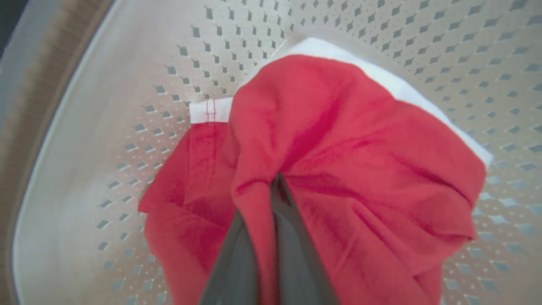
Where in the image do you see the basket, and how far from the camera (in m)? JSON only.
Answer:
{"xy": [76, 140], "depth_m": 0.091}

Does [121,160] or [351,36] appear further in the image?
[351,36]

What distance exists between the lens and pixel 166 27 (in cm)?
10.0

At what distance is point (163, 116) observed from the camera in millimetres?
138

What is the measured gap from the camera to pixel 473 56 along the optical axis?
114 mm

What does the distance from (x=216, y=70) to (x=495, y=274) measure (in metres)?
0.21

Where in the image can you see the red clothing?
(347, 144)

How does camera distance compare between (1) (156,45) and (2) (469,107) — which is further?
(2) (469,107)

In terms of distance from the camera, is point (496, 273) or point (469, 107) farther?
point (469, 107)

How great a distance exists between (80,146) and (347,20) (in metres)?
0.18

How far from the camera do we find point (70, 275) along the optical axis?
11.1cm

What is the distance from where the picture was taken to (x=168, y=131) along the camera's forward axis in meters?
0.15

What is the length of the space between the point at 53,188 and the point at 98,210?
4.0 centimetres

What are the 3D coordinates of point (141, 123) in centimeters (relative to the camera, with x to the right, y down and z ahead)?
(-7.7, -1.4, 12.4)

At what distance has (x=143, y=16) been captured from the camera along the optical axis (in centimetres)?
8.6

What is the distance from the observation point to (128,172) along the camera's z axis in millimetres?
135

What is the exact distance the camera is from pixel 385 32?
0.14 meters

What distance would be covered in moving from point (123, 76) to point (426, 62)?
18.2cm

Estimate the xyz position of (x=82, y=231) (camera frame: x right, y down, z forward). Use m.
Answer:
(-0.110, 0.049, 0.117)
